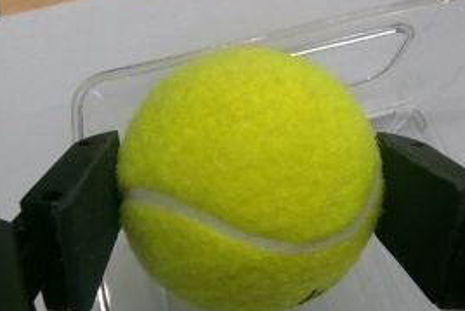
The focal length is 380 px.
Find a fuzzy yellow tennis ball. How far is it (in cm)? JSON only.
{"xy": [248, 178], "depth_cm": 7.7}
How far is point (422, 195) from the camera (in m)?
0.09
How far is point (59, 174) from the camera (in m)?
0.08
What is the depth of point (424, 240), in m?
0.09
